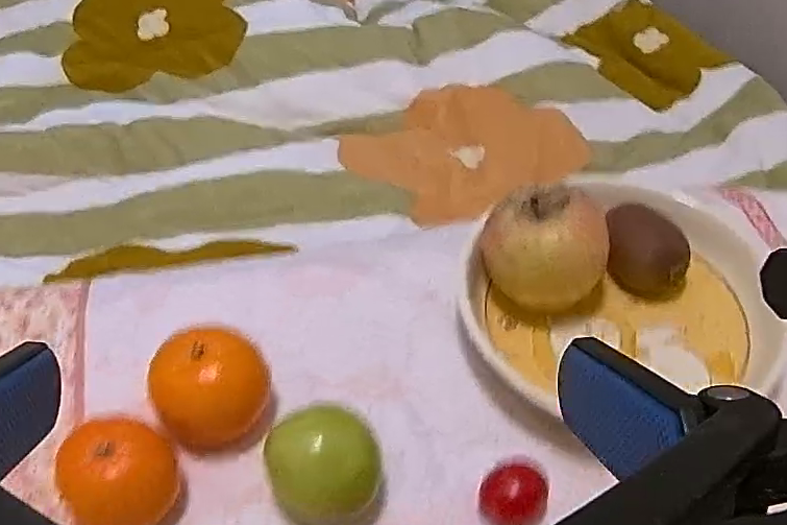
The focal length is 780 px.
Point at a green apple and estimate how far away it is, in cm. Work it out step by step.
Location: (322, 464)
Edges: (266, 481), (383, 459)
Apparent size = √((383 - 266)² + (481 - 459)²) = 119 px
Actual size ≈ 5.1 cm
Distance from the camera = focal length · actual size / apparent size = 780 · 5.1 / 119 = 33.4 cm
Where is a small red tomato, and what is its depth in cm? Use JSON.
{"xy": [514, 495], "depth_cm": 31.6}
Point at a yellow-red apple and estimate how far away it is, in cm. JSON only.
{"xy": [543, 245], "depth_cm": 39.1}
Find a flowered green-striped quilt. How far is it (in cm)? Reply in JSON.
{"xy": [155, 115], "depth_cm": 91.4}
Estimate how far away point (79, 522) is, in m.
0.317
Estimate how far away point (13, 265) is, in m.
0.767
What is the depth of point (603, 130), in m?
0.856
